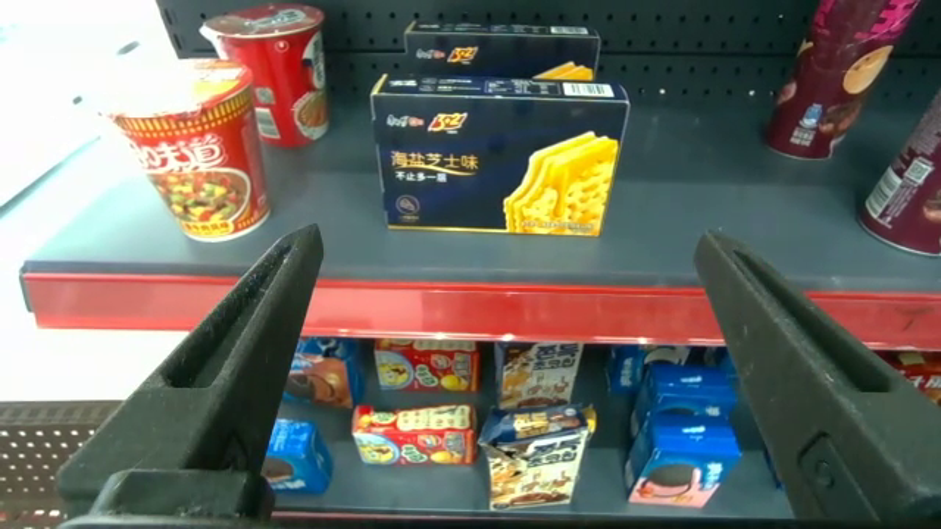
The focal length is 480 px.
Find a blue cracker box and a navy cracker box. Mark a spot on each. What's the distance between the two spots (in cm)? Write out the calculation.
Blue cracker box: at (299, 462), depth ≈ 55.8 cm
Navy cracker box: at (497, 147), depth ≈ 30.0 cm
Offset across the image ≈ 37.1 cm
Depth offset = 55.8 - 30.0 = 25.8 cm
Straight-line distance = √(offset across the image² + depth offset²) = √(37.1² + 25.8²) = 45.2 cm
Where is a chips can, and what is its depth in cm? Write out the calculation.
Pixel: (857, 27)
Edge pixels: (799, 49), (870, 87)
Apparent size = √((870 - 799)² + (87 - 49)²) = 81 px
Physical size ≈ 6.4 cm
Distance = focal length × physical size / apparent size = 480 × 6.4 / 81 = 37.9 cm
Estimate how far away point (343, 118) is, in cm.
48.5
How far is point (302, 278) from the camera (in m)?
0.112
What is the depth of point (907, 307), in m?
0.315
